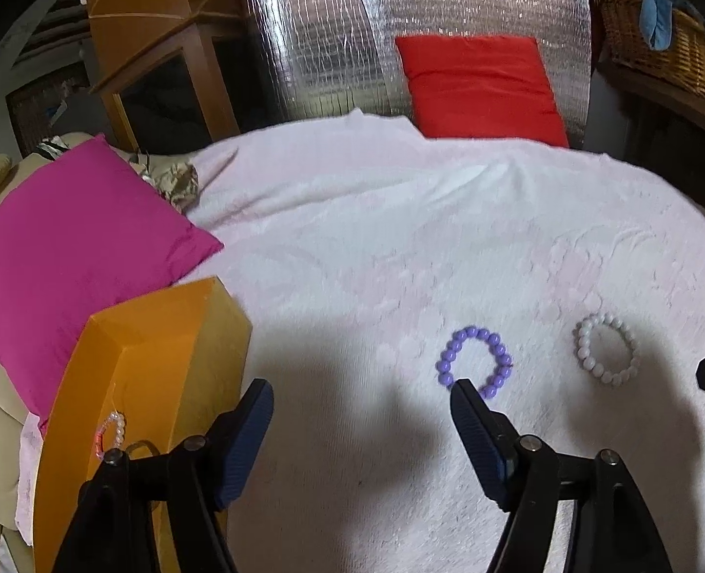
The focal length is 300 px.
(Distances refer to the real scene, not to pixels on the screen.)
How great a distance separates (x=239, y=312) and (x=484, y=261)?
8.75 inches

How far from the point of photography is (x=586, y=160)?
415 millimetres

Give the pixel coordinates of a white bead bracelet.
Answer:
[606,356]

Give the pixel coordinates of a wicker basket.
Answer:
(672, 54)

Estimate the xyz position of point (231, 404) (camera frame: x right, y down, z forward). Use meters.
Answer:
(-0.088, 0.084, 0.193)

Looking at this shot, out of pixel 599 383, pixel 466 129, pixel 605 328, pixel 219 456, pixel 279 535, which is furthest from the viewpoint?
pixel 466 129

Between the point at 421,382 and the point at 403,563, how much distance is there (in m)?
0.120

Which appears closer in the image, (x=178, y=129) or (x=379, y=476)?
(x=379, y=476)

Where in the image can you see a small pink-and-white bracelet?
(111, 432)

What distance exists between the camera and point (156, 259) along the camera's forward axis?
1.074 ft

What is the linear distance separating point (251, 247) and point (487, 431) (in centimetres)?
35.5

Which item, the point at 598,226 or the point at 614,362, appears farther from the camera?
the point at 598,226

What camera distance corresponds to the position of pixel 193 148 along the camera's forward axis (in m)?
0.708

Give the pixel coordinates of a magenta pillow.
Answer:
(68, 249)

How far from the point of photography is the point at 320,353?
0.734 feet

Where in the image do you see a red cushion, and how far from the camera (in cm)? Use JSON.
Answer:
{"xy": [479, 88], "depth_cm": 55.4}

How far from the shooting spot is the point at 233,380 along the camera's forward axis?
0.202 meters

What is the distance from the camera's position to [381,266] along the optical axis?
282mm

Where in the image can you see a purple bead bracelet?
(475, 362)

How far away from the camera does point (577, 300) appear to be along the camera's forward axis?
0.674 feet

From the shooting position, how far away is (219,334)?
19.7 cm

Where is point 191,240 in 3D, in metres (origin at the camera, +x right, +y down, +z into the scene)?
(-0.223, -0.066, 0.371)

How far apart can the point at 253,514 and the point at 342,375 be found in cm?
11.7
